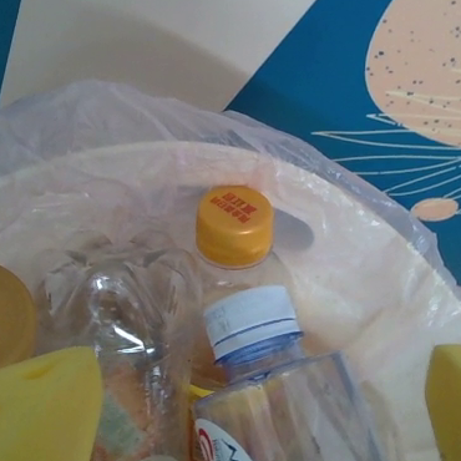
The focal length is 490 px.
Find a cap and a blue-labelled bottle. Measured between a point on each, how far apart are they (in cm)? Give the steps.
Cap: pixel (259, 314), depth ~ 16.5 cm
Blue-labelled bottle: pixel (287, 427), depth ~ 14.6 cm
Offset across the image ~ 3.0 cm
Depth offset = 16.5 - 14.6 = 1.9 cm
Straight-line distance = sqrt(offset across the image**2 + depth offset**2) = sqrt(3.0**2 + 1.9**2) = 3.6 cm
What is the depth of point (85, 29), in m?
0.261
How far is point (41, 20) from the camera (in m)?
0.258
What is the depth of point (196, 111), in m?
0.182
